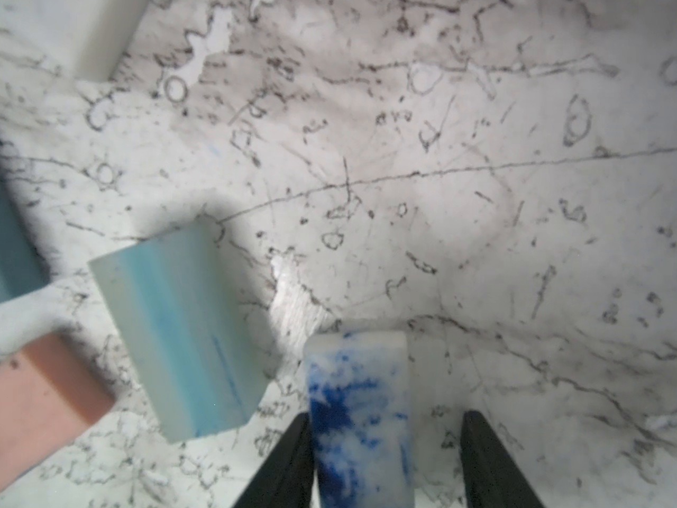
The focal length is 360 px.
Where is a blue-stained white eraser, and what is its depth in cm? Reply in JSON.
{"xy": [357, 365], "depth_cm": 8.1}
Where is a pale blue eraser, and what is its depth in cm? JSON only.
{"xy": [167, 292], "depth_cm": 7.8}
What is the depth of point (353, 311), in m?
0.092
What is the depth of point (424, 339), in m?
0.092
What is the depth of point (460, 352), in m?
0.093
